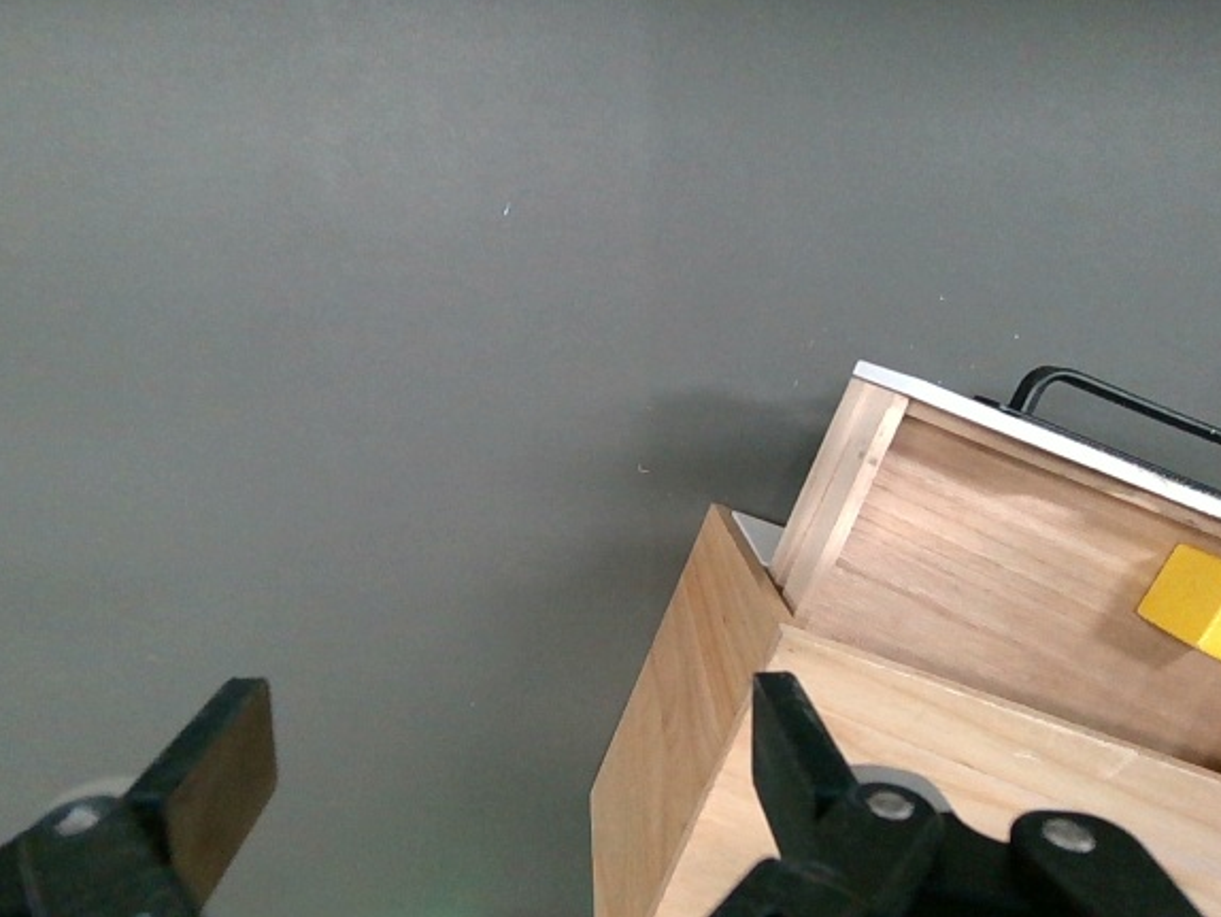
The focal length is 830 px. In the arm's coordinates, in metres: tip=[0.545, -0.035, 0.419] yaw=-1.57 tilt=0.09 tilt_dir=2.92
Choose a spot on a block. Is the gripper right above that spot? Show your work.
Block: at (1192, 601)
Where the gripper would land: (565, 400)
Error right in the image ~ 0.342 m
Error up in the image ~ -0.092 m
Image right, in the arm's axes = (cos(yaw), sin(yaw)) = (cos(-1.57), sin(-1.57)) = (0.001, -1.000)
Image up, in the arm's axes = (-sin(yaw), cos(yaw)) = (1.000, 0.001)
Move = error right * image right + error up * image up = 0.342 * (0.001, -1.000) + (-0.092) * (1.000, 0.001) = (-0.092, -0.342) m
Target = tip + move = (0.545, -0.035) + (-0.092, -0.342) = (0.453, -0.377) m
Length of the move = sqrt((-0.092)**2 + (-0.342)**2) = 0.354 m
Lined up (within 0.02 m)? 0.354 >= 0.02, so no
